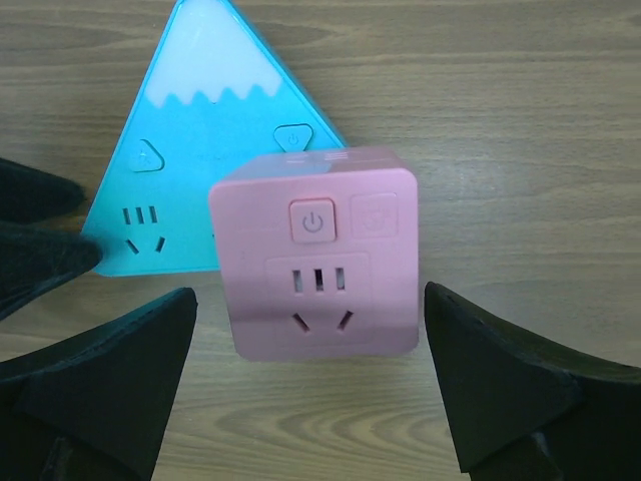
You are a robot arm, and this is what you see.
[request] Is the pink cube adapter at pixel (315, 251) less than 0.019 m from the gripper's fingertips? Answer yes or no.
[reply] No.
